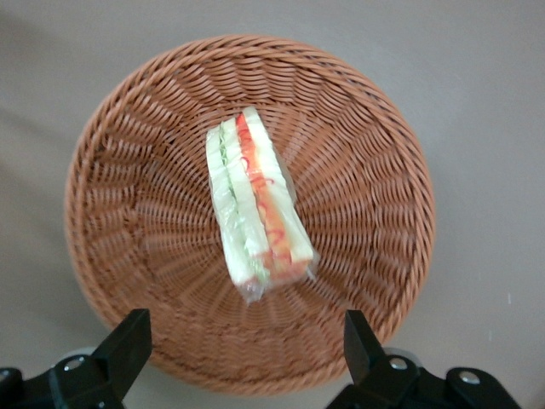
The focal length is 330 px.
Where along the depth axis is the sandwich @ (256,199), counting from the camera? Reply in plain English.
0.207 m, roughly.
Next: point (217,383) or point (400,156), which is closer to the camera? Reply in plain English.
The nearer one is point (400,156).
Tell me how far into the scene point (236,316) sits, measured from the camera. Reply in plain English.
It's about 0.321 m away.
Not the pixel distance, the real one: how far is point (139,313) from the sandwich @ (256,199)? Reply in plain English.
My estimate is 0.096 m.
